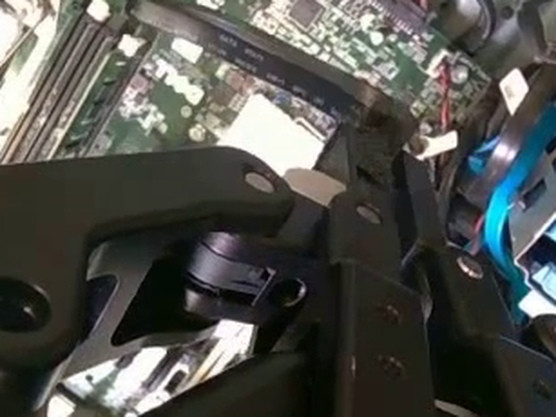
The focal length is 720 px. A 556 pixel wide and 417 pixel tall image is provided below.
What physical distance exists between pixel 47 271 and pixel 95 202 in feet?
0.049

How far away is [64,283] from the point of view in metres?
0.076

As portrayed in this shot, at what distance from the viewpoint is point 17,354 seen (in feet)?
0.220

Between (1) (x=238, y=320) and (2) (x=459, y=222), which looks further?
(2) (x=459, y=222)

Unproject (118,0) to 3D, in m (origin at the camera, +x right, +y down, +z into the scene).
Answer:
(-0.073, -0.097, 0.342)

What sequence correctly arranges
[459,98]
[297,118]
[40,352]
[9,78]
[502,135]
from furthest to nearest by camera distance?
[9,78] → [297,118] → [459,98] → [502,135] → [40,352]

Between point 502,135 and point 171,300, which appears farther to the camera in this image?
point 502,135

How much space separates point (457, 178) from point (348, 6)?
10.5 cm

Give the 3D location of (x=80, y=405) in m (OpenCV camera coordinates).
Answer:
(-0.111, 0.112, 0.421)

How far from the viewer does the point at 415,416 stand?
0.252ft

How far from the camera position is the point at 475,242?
25.2cm

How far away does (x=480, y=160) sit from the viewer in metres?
0.235

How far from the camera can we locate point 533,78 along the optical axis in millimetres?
214

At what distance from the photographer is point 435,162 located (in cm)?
26.1

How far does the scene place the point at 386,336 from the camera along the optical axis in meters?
0.086

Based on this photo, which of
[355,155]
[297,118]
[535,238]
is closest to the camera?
[355,155]

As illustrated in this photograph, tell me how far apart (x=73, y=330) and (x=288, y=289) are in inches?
1.71

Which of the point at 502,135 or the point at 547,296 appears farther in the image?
the point at 502,135

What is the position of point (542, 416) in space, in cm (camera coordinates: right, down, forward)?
(3.2, 2.5, 8.3)

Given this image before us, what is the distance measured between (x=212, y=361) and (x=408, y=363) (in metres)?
0.311

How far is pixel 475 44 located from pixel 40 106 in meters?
0.210

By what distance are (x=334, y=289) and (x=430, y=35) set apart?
0.794 ft

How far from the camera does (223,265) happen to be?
0.105 metres
